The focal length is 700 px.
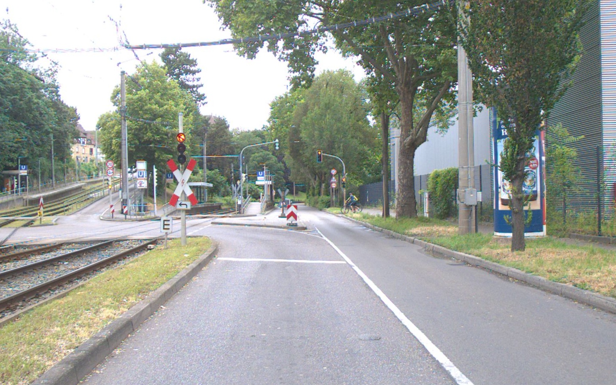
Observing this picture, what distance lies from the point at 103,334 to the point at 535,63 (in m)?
11.6

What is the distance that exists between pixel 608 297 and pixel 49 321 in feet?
24.5

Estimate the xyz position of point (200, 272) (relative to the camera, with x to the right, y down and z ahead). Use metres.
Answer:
(-2.02, 1.45, 13.14)

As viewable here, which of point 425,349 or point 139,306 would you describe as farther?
point 139,306

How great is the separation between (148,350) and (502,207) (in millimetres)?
14052

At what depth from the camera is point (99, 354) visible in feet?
19.7

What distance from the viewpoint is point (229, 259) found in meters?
16.3

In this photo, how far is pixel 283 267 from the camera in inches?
574

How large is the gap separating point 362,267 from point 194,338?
8.12m

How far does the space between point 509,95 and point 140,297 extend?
1017 cm

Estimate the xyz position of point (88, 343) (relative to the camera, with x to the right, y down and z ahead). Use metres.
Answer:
(-2.02, 1.32, 6.38)

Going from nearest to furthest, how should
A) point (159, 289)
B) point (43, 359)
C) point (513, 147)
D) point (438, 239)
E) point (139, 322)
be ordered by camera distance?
1. point (43, 359)
2. point (139, 322)
3. point (159, 289)
4. point (513, 147)
5. point (438, 239)

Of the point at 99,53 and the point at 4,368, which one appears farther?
the point at 99,53

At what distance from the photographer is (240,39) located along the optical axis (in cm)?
2548

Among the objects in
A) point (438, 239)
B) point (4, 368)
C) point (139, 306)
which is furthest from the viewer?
point (438, 239)

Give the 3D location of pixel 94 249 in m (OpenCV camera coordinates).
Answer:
(-6.57, 1.66, 21.42)

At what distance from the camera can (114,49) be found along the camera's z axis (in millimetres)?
22570

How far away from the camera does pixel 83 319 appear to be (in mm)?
7534

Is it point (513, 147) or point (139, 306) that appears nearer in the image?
point (139, 306)

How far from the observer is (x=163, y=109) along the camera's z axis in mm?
69641

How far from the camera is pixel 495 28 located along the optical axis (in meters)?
15.4

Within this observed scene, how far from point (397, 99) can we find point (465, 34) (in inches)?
786

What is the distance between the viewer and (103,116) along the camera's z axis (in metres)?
72.9
